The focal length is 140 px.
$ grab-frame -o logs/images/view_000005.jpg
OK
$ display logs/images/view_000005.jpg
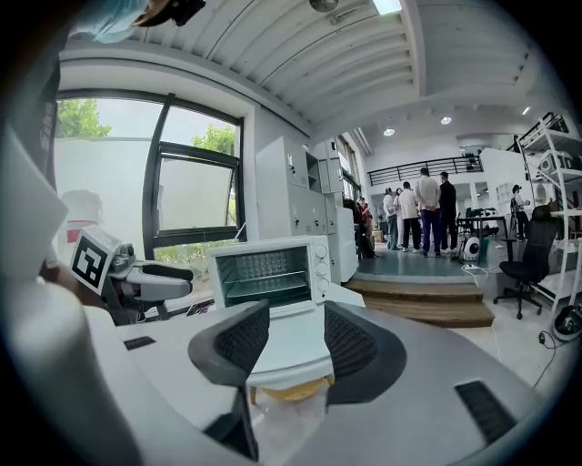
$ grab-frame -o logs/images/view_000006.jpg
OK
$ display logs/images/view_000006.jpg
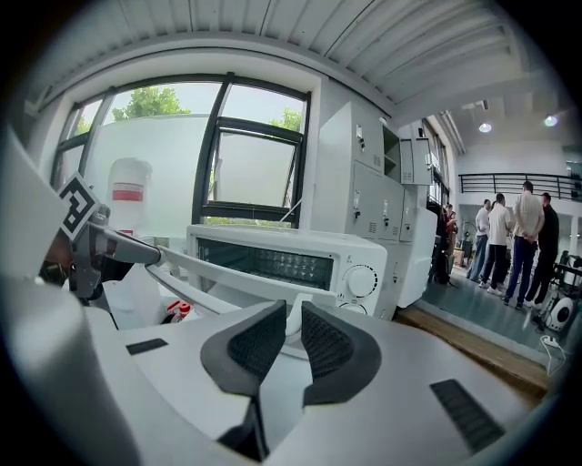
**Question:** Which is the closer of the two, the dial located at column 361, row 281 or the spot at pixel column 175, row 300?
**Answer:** The nearer one is the dial located at column 361, row 281.

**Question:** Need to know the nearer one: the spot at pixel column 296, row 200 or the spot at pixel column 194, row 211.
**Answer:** The spot at pixel column 194, row 211 is nearer.

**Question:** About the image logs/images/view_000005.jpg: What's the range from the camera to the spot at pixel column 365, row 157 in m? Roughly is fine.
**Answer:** 5.0 meters, roughly.

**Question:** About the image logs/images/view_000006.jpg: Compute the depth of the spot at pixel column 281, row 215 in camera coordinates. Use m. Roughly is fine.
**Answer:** It's about 1.3 meters away.

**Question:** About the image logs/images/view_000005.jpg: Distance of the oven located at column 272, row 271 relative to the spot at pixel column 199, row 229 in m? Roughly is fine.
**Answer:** The distance is about 0.9 meters.

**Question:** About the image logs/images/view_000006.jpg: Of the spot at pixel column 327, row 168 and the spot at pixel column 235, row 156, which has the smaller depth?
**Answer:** The spot at pixel column 327, row 168 sits closer.

